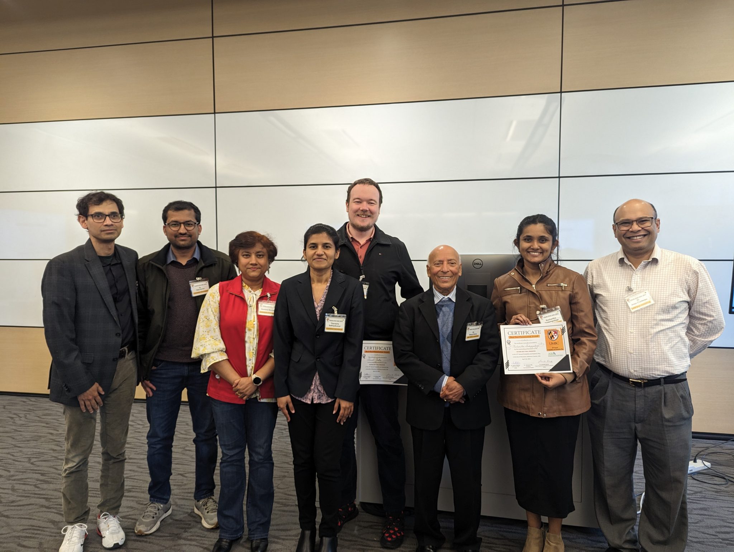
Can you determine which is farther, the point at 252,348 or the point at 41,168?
the point at 41,168

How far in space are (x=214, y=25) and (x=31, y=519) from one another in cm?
435

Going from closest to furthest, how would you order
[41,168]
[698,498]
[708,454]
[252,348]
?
[252,348] → [698,498] → [708,454] → [41,168]

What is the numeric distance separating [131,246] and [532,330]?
4.27 meters

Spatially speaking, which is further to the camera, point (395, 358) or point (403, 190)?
point (403, 190)

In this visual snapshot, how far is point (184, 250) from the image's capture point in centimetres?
238

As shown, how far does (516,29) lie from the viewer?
3832 mm

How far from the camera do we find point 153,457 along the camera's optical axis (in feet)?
7.79

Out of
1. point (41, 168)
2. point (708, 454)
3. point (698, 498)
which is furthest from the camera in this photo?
point (41, 168)

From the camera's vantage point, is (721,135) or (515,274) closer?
(515,274)

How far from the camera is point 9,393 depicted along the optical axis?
4906mm

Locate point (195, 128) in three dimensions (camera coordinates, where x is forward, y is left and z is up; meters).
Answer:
(4.43, 1.76, 1.51)

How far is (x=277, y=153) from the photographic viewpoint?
14.1ft

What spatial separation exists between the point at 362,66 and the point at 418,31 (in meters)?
0.60

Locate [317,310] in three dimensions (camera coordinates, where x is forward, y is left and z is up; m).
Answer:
(2.02, 0.23, -0.16)

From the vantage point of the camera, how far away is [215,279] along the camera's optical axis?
7.85 feet

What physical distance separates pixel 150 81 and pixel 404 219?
9.93 feet

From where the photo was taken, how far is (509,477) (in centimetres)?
237

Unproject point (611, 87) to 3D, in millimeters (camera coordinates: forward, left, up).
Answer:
(3717, -2107, 1626)

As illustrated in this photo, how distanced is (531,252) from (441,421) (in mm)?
898

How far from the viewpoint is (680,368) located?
6.48ft

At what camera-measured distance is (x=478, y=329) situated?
6.68 feet

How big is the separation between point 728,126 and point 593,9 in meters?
1.50
